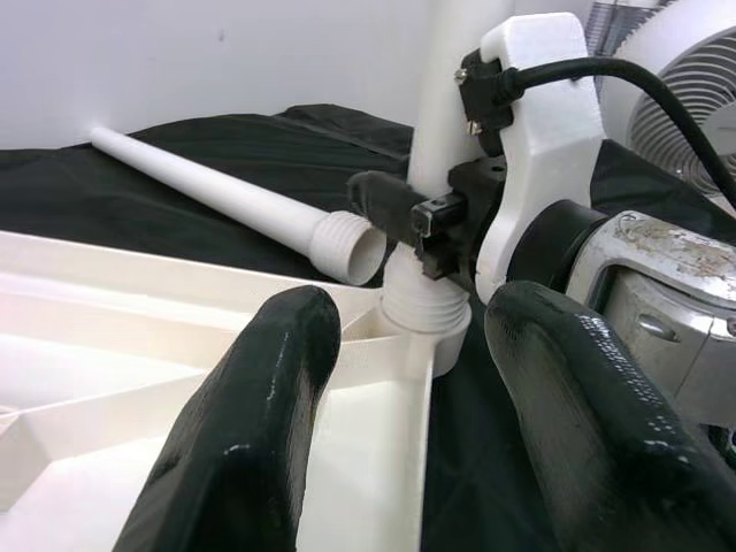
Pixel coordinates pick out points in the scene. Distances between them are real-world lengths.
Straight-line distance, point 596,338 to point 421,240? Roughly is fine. roughly 6 inches
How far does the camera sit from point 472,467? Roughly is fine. 9 inches from the camera.
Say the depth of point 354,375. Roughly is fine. Its depth is about 10 inches.
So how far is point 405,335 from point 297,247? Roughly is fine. Around 6 inches, point to point.
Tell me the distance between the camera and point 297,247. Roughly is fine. Estimated at 15 inches.
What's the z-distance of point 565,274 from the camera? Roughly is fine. It's about 6 inches away.
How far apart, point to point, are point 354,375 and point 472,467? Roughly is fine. Just about 3 inches.
